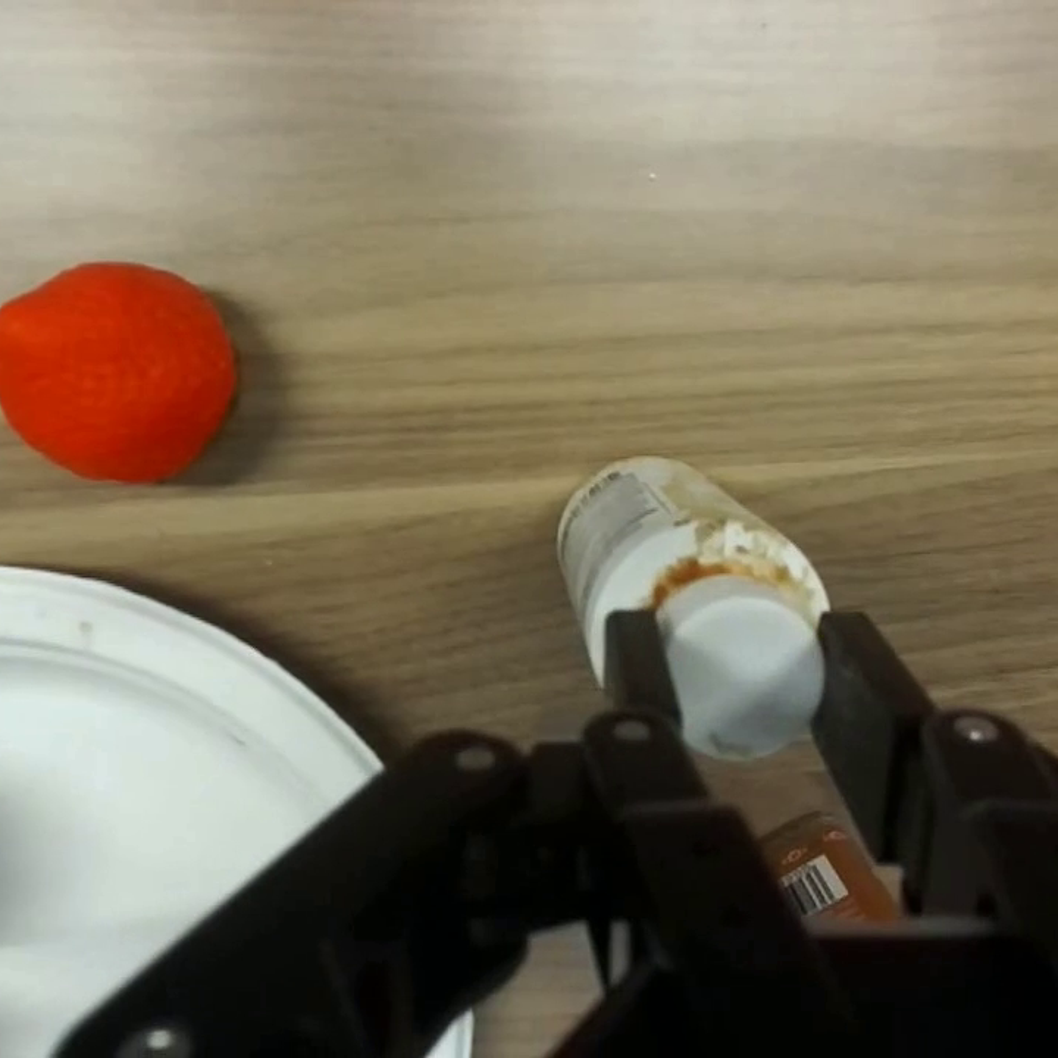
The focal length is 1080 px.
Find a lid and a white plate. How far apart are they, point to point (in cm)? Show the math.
Lid: pixel (741, 641), depth ≈ 16.4 cm
White plate: pixel (134, 754), depth ≈ 26.1 cm
Difference in the image plane ≈ 13.5 cm
Depth difference = 26.1 - 16.4 = 9.7 cm
Straight-line distance = sqrt(difference in the image plane^2 + depth difference^2) = sqrt(13.5^2 + 9.7^2) = 16.6 cm
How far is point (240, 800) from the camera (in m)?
0.265
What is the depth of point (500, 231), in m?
0.240
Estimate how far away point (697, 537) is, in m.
0.178
